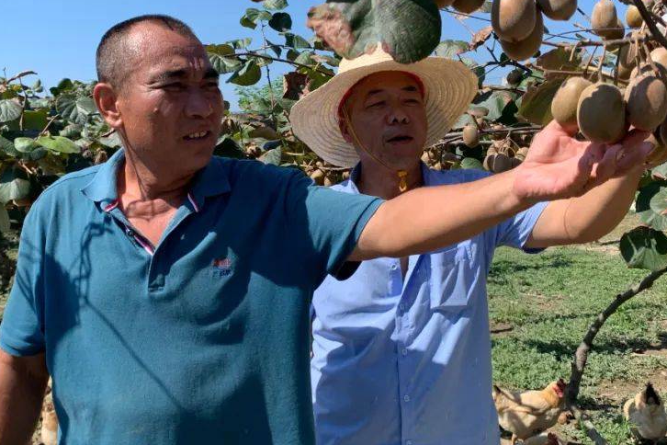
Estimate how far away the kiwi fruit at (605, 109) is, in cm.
89.3
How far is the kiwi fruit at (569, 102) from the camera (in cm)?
98.1
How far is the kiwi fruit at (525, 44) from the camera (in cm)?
98.7
